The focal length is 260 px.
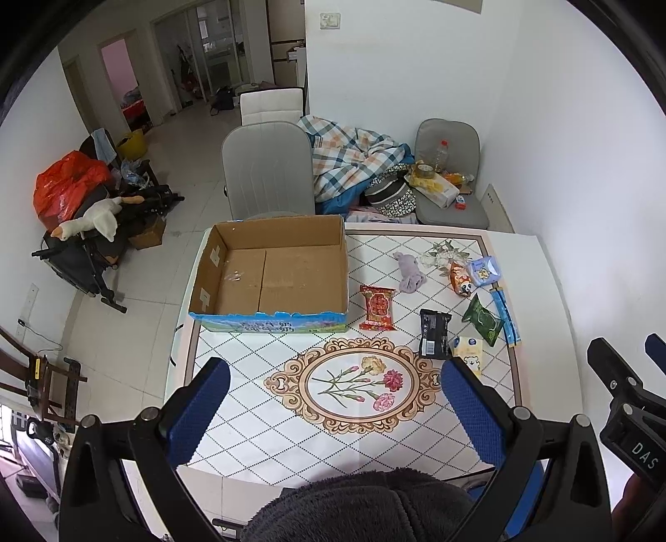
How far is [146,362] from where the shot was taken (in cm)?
116.4

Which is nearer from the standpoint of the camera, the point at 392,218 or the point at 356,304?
the point at 356,304

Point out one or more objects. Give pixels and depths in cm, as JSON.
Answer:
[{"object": "checked blanket", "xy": [349, 154], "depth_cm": 110.6}, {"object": "green pack", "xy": [483, 319], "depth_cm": 52.4}, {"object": "black pack", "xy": [434, 333], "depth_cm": 53.2}, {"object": "yellow tissue pack", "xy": [468, 352], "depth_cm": 48.2}, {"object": "red snack pack", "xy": [376, 308], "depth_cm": 55.2}, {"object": "lilac cloth", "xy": [408, 273], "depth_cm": 63.0}]

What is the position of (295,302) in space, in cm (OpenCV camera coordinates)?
(-9.0, 4.4, 58.4)

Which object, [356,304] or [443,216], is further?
[443,216]

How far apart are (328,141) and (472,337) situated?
41.55 inches

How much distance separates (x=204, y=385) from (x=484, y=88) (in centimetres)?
146.2

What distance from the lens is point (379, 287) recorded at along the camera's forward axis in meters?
0.590

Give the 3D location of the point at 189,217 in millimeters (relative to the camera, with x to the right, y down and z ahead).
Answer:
(-1126, -516, 1711)

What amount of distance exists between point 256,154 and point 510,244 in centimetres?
98.5

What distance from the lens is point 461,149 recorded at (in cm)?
109.2

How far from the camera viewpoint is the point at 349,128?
114.0 cm

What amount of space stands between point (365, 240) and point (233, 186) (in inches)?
26.06

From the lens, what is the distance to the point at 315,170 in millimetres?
1042

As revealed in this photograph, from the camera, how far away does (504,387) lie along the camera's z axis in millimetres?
475

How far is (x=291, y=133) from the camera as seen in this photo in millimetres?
834

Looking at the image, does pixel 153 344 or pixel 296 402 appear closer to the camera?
pixel 296 402

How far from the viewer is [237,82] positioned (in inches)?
112.84
